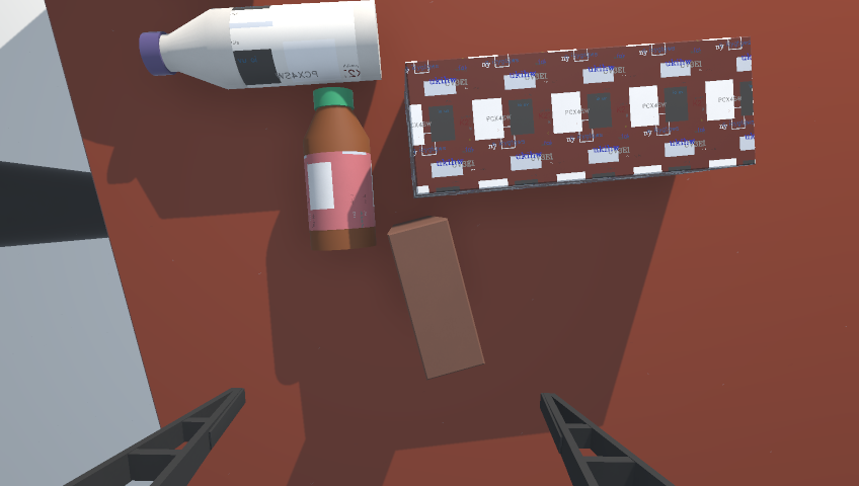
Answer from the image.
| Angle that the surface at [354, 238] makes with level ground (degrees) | 25 degrees |
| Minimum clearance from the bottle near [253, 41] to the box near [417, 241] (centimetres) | 11.1 cm |
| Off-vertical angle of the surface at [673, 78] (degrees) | 90 degrees |
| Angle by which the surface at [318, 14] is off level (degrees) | 25 degrees |
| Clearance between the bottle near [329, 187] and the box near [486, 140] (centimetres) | 3.1 cm |
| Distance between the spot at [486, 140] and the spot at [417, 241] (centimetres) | 10.7 cm |
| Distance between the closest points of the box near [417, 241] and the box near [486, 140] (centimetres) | 1.5 cm |
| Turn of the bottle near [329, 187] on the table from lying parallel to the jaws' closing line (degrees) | 86 degrees |
